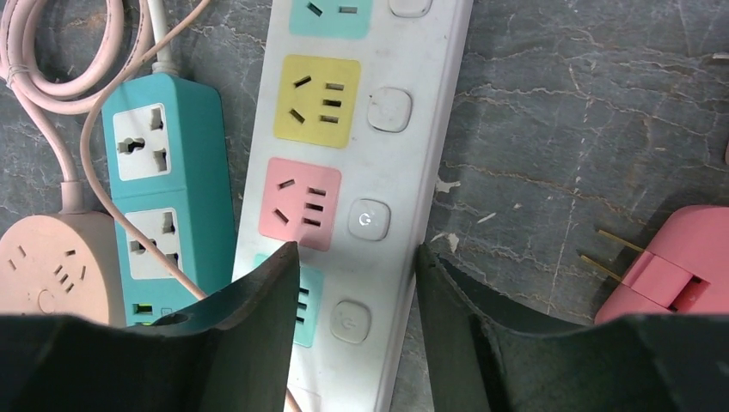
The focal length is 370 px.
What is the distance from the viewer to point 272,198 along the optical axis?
0.155 metres

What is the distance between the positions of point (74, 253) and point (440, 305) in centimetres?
20.5

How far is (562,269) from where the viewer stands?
0.489 ft

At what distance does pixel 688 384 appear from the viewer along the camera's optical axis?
0.100ft

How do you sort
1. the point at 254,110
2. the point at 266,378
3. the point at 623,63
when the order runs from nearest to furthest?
the point at 266,378
the point at 623,63
the point at 254,110

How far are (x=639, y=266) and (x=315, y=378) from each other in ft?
0.428

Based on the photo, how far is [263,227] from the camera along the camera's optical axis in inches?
6.18

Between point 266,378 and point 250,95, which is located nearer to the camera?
point 266,378

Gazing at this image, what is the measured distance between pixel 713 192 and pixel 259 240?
173mm

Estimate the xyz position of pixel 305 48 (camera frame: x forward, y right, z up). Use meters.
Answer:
(0.146, -0.022, 0.063)

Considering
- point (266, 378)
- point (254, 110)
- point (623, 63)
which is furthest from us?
point (254, 110)

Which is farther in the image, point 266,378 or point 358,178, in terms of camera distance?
point 358,178

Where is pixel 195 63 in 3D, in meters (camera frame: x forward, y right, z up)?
(0.201, -0.091, 0.079)

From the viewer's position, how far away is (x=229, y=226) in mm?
194

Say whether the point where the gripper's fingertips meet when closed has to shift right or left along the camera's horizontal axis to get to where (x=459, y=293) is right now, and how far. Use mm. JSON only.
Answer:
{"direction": "right", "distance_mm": 25}

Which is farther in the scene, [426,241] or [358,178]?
[426,241]

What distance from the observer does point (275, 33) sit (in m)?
0.150

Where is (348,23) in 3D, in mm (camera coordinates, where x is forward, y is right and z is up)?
(141, -5, 70)

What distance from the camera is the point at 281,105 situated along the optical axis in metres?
0.150

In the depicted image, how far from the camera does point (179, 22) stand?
0.664ft

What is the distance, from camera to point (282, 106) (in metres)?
0.150

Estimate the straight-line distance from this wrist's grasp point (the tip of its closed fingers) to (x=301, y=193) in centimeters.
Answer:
3.2

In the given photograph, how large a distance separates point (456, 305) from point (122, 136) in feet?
0.586

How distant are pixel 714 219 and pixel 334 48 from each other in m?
0.143

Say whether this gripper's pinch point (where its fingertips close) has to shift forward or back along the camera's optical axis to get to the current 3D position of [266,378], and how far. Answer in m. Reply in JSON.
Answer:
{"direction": "back", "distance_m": 0.059}

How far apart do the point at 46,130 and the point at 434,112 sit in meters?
0.223

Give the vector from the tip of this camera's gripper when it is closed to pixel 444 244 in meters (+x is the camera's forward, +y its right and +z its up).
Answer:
(0.014, 0.038, 0.000)
